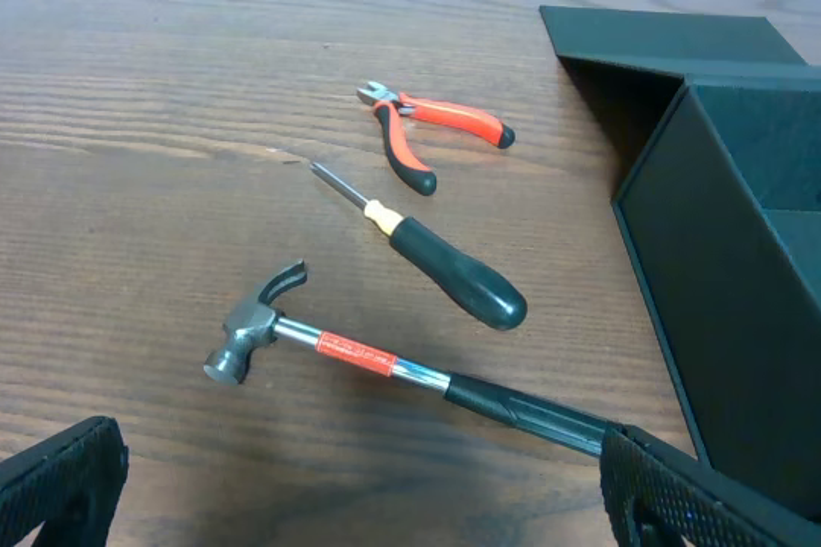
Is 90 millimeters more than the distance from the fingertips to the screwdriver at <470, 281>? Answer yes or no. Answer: No
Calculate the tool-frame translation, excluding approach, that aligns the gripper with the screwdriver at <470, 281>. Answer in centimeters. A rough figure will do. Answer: Right: 5 centimeters, down: 3 centimeters
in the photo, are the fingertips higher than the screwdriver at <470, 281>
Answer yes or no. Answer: No
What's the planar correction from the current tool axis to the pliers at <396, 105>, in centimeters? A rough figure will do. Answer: Right: 2 centimeters, up: 3 centimeters
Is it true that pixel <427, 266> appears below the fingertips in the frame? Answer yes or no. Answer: No
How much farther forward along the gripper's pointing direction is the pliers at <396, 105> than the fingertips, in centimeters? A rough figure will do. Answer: 27 centimeters
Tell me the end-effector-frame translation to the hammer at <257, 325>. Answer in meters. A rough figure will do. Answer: Left: 0.05 meters, down: 0.04 meters, forward: 0.11 meters
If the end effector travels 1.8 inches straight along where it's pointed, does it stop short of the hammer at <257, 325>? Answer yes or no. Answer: Yes
